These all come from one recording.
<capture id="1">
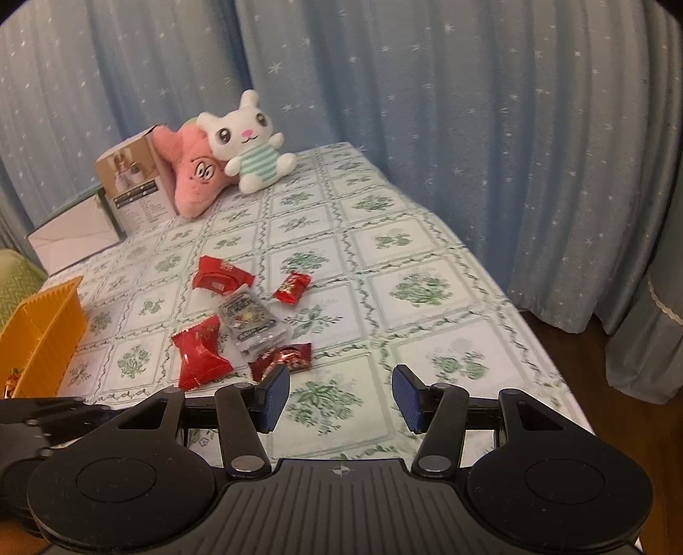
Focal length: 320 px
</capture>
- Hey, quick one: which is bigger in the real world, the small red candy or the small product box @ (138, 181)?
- The small product box
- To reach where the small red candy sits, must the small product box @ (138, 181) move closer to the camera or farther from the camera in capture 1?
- Closer
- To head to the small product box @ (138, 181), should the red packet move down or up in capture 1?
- Up
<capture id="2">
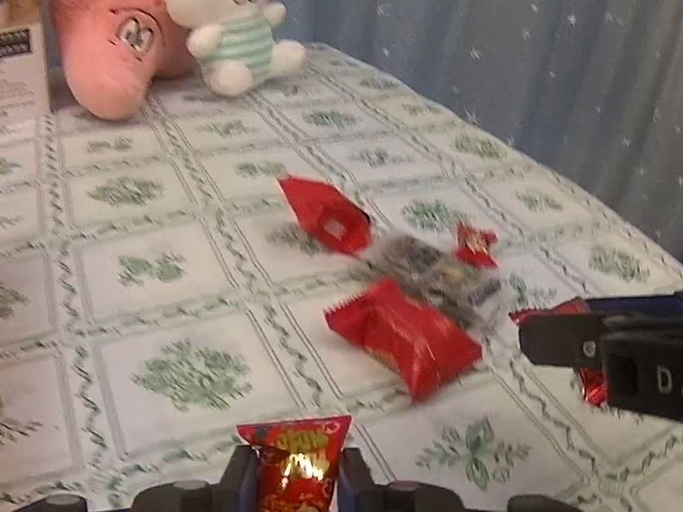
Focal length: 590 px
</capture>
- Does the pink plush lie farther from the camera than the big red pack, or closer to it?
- Farther
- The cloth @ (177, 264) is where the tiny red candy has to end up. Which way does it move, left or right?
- Left
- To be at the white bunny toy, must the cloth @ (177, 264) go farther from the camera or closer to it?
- Farther
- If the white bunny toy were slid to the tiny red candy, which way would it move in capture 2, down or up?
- Down
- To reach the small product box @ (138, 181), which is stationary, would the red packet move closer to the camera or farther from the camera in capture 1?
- Farther
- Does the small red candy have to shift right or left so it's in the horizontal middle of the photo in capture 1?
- Right
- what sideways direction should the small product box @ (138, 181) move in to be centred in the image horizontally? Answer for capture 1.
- Right
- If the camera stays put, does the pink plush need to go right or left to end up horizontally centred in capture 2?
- Right
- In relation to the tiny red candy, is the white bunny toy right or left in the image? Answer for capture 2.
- Left
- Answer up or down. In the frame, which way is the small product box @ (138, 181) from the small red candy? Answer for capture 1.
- Up
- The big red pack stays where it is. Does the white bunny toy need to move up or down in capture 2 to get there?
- Down
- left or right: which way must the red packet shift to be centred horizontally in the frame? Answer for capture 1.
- Right
